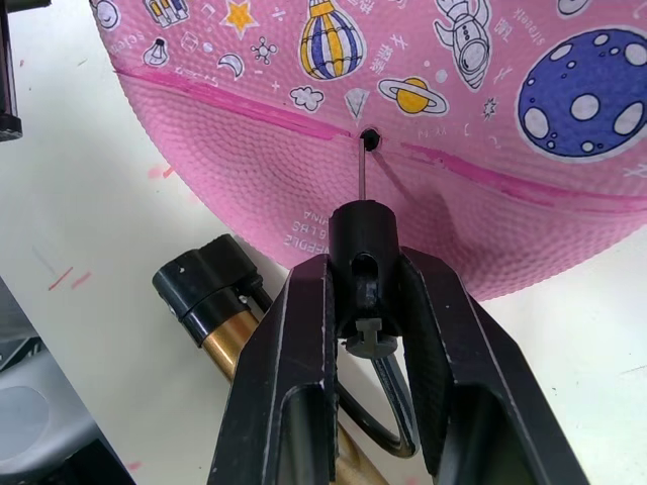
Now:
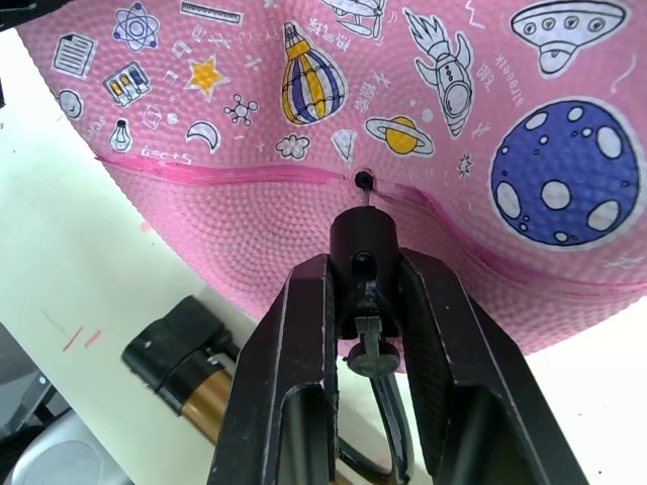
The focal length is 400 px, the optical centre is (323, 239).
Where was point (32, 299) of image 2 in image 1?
[24, 236]
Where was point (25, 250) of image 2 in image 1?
[24, 187]
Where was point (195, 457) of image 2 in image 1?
[171, 403]
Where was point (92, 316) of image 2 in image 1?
[84, 258]
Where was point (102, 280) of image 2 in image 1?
[99, 223]
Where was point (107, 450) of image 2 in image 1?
[81, 391]
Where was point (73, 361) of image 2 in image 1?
[58, 300]
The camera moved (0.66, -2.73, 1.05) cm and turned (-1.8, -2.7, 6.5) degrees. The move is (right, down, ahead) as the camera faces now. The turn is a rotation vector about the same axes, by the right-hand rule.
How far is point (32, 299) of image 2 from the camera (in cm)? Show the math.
Same point in image 1: (24, 236)
Lens distortion: small
Corrected for the turn = (24, 236) rotated by (1.8, 2.7, -6.5) degrees = (53, 255)
Parallax in y = 255 − 299 = -44 px
Pixels from centre = 255 − 239 = 16 px
Depth = (focal length × move down − pixels from centre × move ahead) / parallax = (400 × (-2.73) − 16 × 1.05) / (-44) = (-1092 − 16.8) / (-44) = -1108.8 / (-44) = 25.2 cm
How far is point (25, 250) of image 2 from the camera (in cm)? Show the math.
Same point in image 1: (24, 187)
Lens distortion: small
Corrected for the turn = (24, 187) rotated by (1.8, 2.7, -6.5) degrees = (47, 208)
Parallax in y = 208 − 250 = -42 px
Pixels from centre = 208 − 239 = -31 px
Depth = (focal length × move down − pixels from centre × move ahead) / parallax = (400 × (-2.73) − (-31) × 1.05) / (-42) = (-1092 − (-32.55)) / (-42) = -1059.45 / (-42) = 25.2 cm
